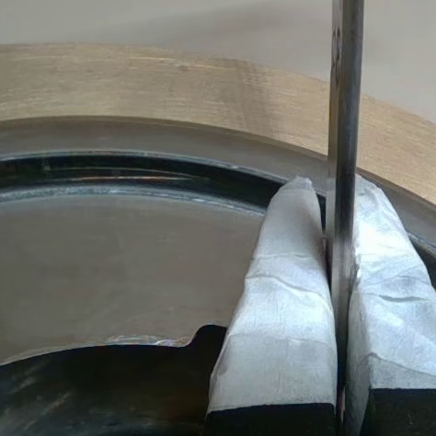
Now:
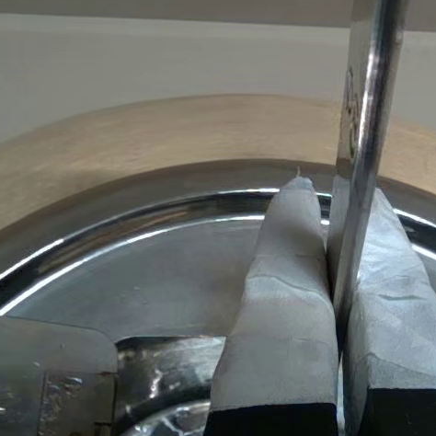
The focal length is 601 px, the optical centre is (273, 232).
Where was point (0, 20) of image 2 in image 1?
out of view
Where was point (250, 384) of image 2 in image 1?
on the gripper
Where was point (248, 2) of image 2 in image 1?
out of view
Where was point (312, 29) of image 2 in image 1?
out of view
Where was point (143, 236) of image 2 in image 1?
out of view
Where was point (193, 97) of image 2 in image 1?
out of view
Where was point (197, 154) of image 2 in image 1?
out of view
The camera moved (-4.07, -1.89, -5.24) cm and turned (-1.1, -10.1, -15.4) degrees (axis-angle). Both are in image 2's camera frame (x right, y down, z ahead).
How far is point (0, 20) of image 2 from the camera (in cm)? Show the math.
In image 1: out of view, so can't triangulate
Depth by eye ≈ 22.4 cm
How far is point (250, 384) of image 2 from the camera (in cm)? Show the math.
In image 1: it moves with the camera, so can't triangulate
Depth by eye ≈ 8.1 cm
